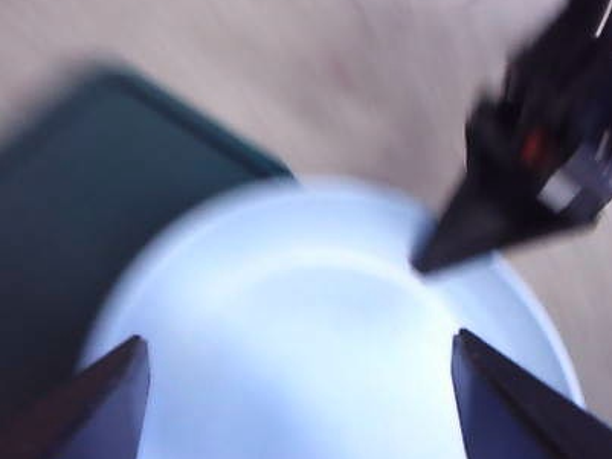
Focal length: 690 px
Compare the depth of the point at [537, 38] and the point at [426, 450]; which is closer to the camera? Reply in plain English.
Going with the point at [537, 38].

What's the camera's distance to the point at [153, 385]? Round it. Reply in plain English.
Estimated at 31 cm.

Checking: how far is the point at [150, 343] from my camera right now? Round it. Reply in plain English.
That's 30 cm.

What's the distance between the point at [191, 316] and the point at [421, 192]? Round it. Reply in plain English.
I'd say 16 cm.

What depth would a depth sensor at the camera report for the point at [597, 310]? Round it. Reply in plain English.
The camera is 38 cm from the point at [597, 310].

